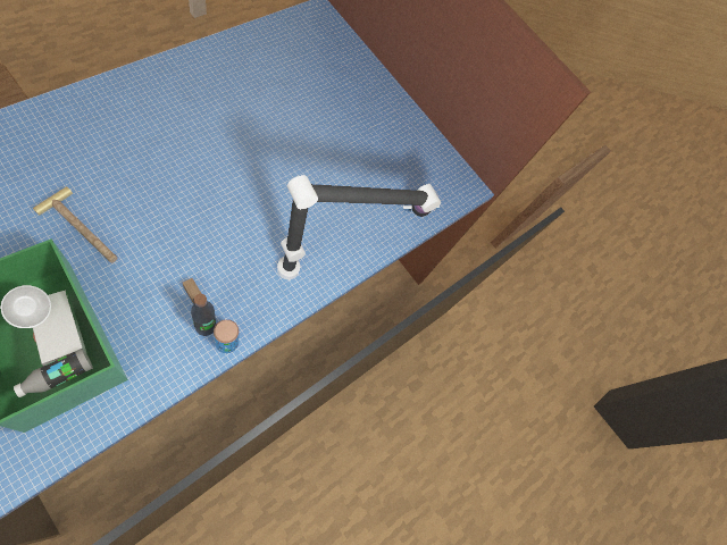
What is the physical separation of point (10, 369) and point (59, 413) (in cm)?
17.7

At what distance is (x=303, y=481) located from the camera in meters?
2.23

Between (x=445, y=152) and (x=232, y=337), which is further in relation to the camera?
(x=445, y=152)

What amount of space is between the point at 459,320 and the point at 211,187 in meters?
1.52

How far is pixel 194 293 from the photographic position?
1.48 metres

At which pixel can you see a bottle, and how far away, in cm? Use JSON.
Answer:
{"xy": [55, 374], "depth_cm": 120.9}

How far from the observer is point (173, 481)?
212.2 centimetres

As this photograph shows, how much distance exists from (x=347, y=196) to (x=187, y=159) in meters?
0.72

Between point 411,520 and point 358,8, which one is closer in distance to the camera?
point 358,8

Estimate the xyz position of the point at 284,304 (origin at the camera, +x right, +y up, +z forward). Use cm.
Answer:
(-24.0, -9.8, 156.7)

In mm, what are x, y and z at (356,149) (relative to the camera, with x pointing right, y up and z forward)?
(-26, 441, 1848)

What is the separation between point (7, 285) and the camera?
1.38 metres

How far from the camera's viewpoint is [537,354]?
8.930 feet

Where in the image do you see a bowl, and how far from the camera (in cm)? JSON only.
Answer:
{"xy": [25, 307], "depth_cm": 129.0}

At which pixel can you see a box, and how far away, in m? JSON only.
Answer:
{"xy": [58, 330], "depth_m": 1.291}

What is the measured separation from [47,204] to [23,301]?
34.8 cm

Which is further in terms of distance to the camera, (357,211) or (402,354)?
(402,354)

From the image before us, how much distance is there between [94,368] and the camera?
1379mm

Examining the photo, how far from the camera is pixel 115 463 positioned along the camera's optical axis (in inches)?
82.72

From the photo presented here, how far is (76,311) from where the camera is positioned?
1424 mm
